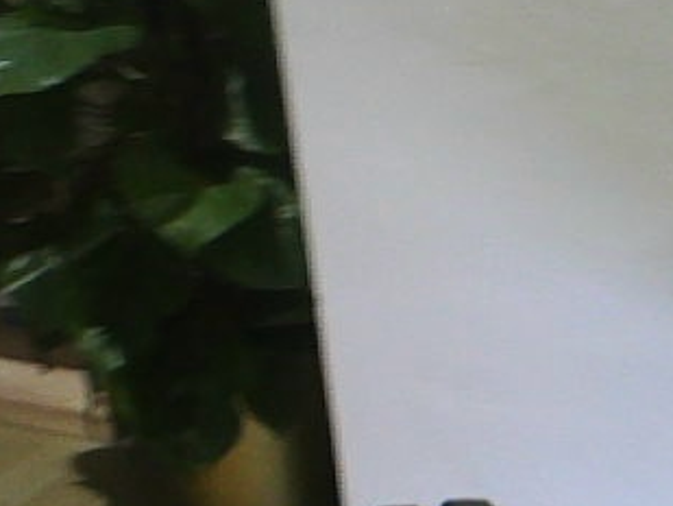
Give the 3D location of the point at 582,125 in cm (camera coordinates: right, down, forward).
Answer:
(23.4, -12.1, 102.2)

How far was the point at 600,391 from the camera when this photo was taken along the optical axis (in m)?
1.112

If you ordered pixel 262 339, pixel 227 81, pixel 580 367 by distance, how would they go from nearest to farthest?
1. pixel 580 367
2. pixel 227 81
3. pixel 262 339

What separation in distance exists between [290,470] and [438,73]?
85.6 centimetres

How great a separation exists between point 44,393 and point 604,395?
1467 millimetres

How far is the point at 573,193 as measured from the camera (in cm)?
104.9

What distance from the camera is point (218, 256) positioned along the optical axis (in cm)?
138.0

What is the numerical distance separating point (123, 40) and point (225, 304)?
1.346 feet

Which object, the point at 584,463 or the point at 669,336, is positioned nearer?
the point at 669,336

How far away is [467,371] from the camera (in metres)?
1.198

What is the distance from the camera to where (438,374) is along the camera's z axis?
1219mm

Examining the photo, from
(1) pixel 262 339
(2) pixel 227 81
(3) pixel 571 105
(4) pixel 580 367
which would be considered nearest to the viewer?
(3) pixel 571 105

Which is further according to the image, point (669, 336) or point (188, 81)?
point (188, 81)

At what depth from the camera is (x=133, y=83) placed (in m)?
1.523

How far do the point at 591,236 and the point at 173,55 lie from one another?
708mm

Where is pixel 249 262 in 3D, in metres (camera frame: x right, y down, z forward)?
(-0.109, 0.013, 1.385)

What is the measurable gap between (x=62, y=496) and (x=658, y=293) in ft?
4.383

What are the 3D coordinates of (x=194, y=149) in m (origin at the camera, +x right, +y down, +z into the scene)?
(-0.188, -0.138, 1.483)

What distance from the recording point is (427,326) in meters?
1.203

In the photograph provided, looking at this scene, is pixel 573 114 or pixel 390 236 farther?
pixel 390 236

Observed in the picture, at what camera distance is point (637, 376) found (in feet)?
3.550

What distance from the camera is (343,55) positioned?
3.736ft

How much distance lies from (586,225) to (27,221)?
88.4 centimetres
